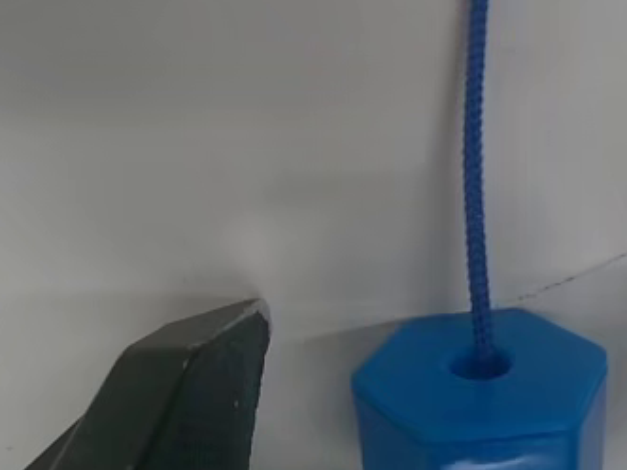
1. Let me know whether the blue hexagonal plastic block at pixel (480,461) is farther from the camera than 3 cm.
Yes
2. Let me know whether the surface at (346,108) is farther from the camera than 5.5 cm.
Yes
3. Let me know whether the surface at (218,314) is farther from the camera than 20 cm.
No
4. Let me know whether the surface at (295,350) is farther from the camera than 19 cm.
No
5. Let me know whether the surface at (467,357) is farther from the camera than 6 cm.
Yes
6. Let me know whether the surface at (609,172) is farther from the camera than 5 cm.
Yes
